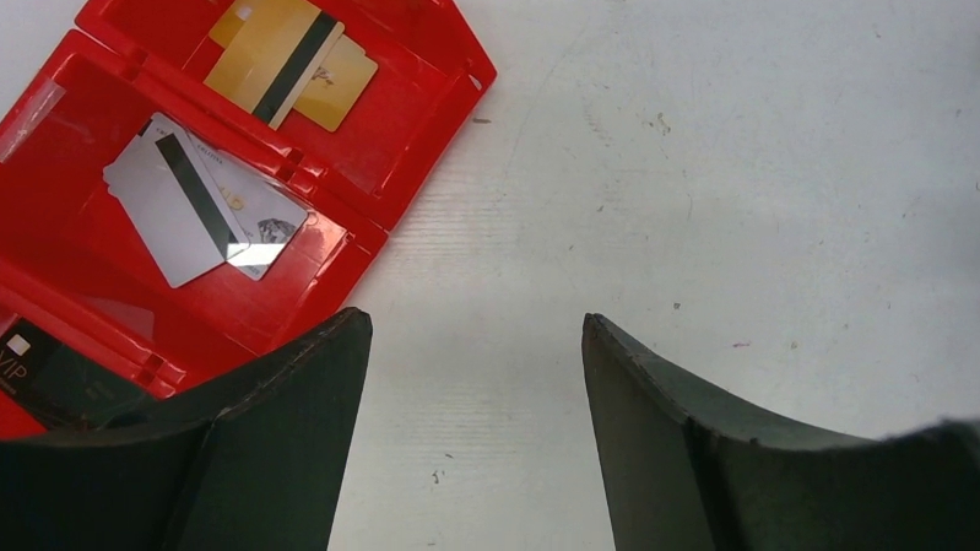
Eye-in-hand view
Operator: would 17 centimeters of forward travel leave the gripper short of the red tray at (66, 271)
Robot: No.
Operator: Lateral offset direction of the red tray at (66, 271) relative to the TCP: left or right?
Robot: Left.
